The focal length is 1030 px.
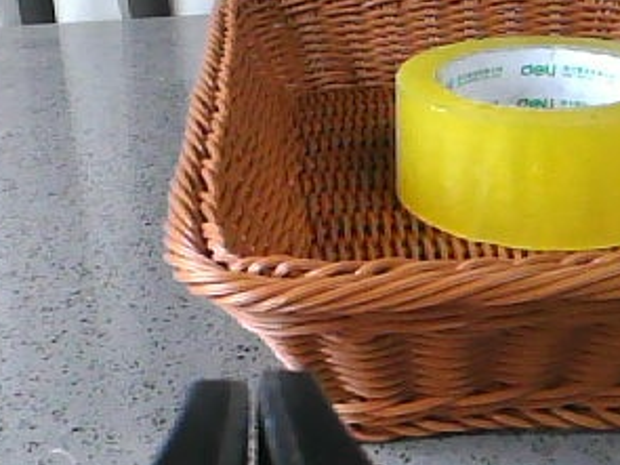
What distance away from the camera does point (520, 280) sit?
0.824ft

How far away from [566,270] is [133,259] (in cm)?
20.4

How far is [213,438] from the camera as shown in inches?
3.78

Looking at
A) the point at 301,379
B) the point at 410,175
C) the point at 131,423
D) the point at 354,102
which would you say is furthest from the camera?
the point at 354,102

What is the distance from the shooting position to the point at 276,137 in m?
0.442

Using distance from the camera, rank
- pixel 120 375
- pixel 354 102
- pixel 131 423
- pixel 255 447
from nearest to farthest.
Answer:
pixel 255 447 < pixel 131 423 < pixel 120 375 < pixel 354 102

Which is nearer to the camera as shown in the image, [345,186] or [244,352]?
[244,352]

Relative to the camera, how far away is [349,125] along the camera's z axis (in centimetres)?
50.3

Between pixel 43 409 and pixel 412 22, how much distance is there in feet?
1.001

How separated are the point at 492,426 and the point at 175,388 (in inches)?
3.94

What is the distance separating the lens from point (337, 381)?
287 millimetres

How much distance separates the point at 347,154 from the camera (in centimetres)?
46.8

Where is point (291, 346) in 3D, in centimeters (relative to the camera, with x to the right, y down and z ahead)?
(-0.5, 3.0, 27.7)

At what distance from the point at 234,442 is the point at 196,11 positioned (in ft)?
2.289

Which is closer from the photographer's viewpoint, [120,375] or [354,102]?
[120,375]

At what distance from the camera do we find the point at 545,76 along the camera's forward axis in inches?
17.02

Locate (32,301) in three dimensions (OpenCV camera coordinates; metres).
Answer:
(-0.104, 0.026, 0.383)

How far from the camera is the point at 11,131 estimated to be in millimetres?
550

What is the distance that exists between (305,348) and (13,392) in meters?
0.111

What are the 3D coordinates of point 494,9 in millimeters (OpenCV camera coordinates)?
(97, -117, 538)

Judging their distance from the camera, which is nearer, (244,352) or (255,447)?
(255,447)

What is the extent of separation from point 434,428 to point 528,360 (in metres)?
0.035

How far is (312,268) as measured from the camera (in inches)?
10.28
